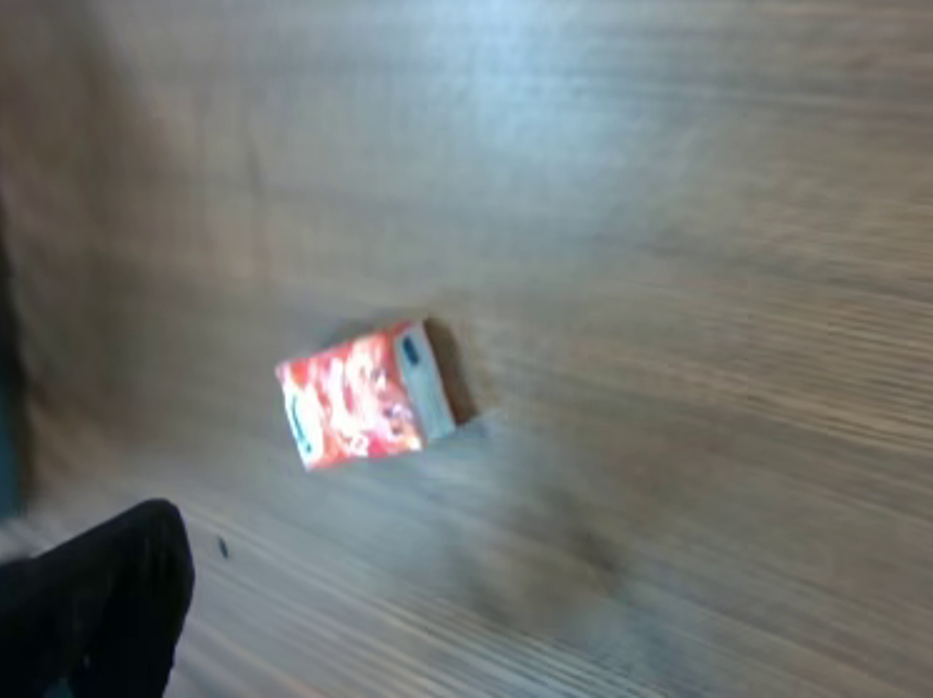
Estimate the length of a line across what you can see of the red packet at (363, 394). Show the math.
Physical size: about 5.0 cm
Edges: (346, 343), (384, 457)
Apparent size = sqrt((384 - 346)^2 + (457 - 343)^2) = 120 px
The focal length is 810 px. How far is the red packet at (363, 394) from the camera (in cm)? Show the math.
Depth = focal length * physical size / apparent size = 810 * 5.0 / 120 = 33.8 cm
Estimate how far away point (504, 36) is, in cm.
31.4
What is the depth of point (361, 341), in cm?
33.8
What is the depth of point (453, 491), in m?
0.362
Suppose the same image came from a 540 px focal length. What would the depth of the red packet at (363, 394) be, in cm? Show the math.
Depth = focal length * physical size / apparent size = 540 * 5.0 / 120 = 22.5 cm
